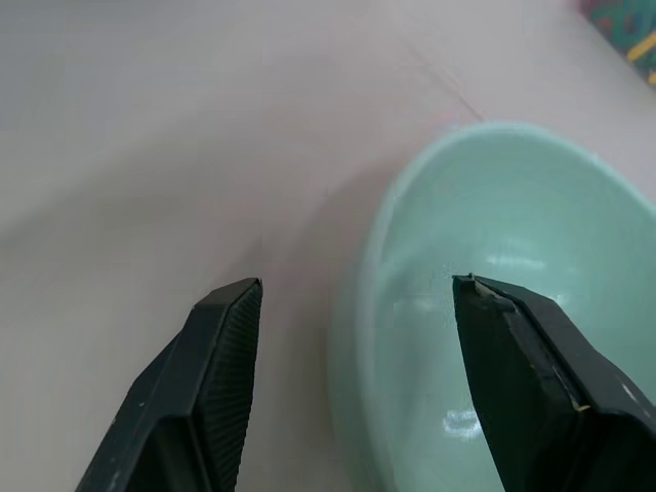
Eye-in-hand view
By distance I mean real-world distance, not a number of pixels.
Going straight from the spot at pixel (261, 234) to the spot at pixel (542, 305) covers 8.9 cm.
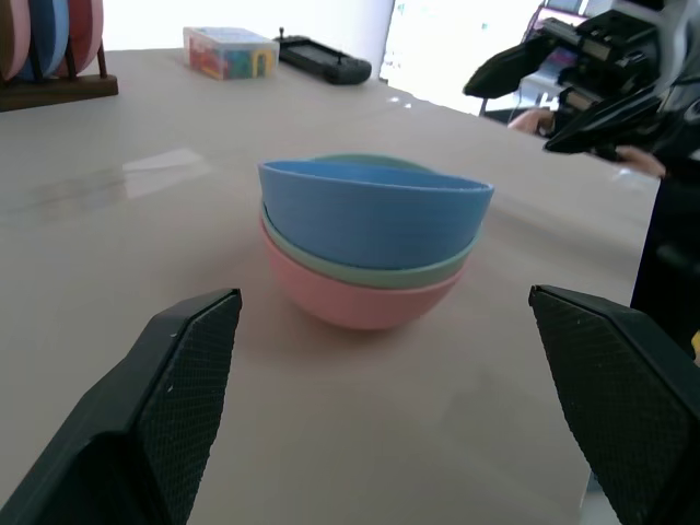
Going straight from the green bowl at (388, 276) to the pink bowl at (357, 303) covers 2.4 cm.
